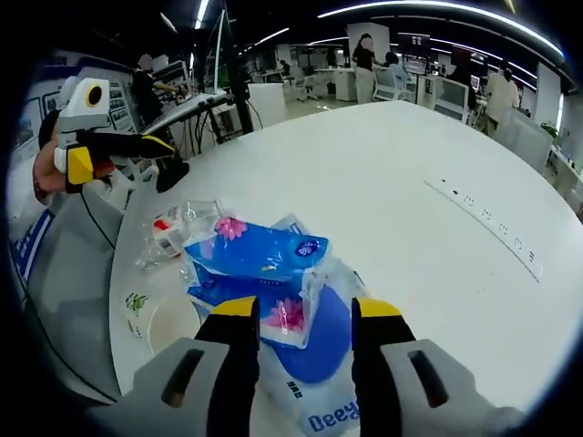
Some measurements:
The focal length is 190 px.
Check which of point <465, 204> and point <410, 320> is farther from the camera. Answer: Point <465, 204>.
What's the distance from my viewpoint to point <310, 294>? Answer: 5.2 in.
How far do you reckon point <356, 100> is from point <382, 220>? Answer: 163.7 in.
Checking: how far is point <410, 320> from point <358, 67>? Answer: 146.2 in.
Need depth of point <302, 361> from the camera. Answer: 4.8 in.
